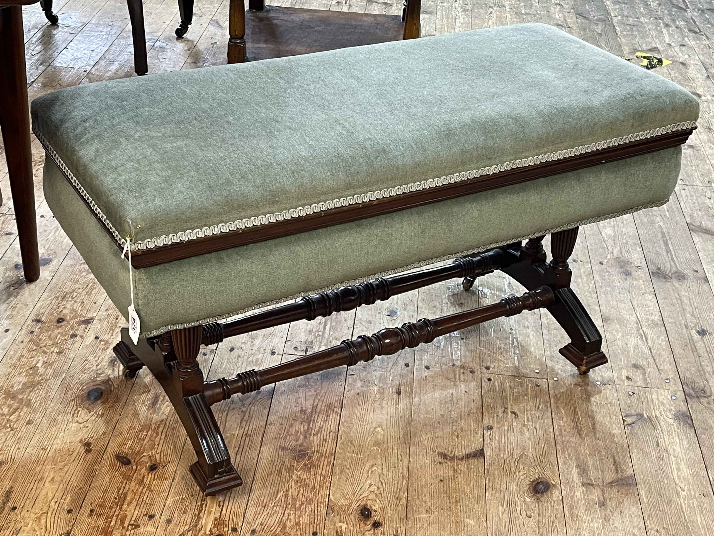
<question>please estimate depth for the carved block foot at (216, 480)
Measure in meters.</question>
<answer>Roughly 1.815 meters.</answer>
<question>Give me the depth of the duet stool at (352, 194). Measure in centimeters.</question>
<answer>It's roughly 163.4 centimeters from the lens.</answer>
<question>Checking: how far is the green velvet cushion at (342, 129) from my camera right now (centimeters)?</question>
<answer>167.4 centimeters or so.</answer>
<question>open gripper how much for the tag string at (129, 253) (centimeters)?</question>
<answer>Roughly 0.2 centimeters.</answer>
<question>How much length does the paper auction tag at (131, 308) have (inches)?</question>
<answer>close to 5.6 inches</answer>
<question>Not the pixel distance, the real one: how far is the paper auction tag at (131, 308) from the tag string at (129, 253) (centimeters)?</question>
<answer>8.8 centimeters or so.</answer>
